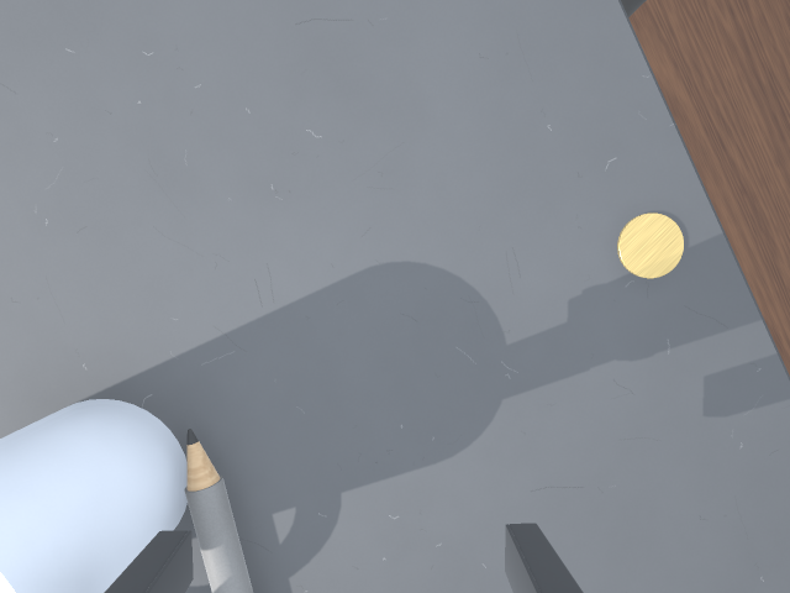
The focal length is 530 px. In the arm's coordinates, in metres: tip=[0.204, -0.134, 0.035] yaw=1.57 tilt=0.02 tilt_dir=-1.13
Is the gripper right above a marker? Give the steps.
Marker: at (214, 523)
Spot straight below the gripper: (361, 466)
Gap right in the picture ~ -0.055 m
Gap up in the picture ~ -0.016 m
Picture right, in the arm's axes = (cos(yaw), sin(yaw)) = (cos(1.57), sin(1.57)) = (0.001, 1.000)
Picture up, in the arm's axes = (-sin(yaw), cos(yaw)) = (-1.000, 0.001)
Move = gap right * picture right + gap up * picture up = -0.055 * (0.001, 1.000) + (-0.016) * (-1.000, 0.001) = (0.016, -0.055) m
New position = tip + move = (0.204, -0.134) + (0.016, -0.055) = (0.220, -0.189) m
Length of the move = sqrt(0.016**2 + (-0.055)**2) = 0.057 m
Lined up (within 0.02 m)? 0.057 >= 0.02, so no
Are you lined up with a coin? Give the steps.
Coin: at (651, 245)
Spot straight below the gripper: (361, 466)
Gap right in the picture ~ 0.113 m
Gap up in the picture ~ 0.088 m
Picture right, in the arm's axes = (cos(yaw), sin(yaw)) = (cos(1.57), sin(1.57)) = (0.001, 1.000)
Picture up, in the arm's axes = (-sin(yaw), cos(yaw)) = (-1.000, 0.001)
Move = gap right * picture right + gap up * picture up = 0.113 * (0.001, 1.000) + 0.088 * (-1.000, 0.001) = (-0.088, 0.113) m
New position = tip + move = (0.204, -0.134) + (-0.088, 0.113) = (0.116, -0.021) m
Length of the move = sqrt((-0.088)**2 + 0.113**2) = 0.143 m
Lined up (within 0.02 m)? 0.143 >= 0.02, so no
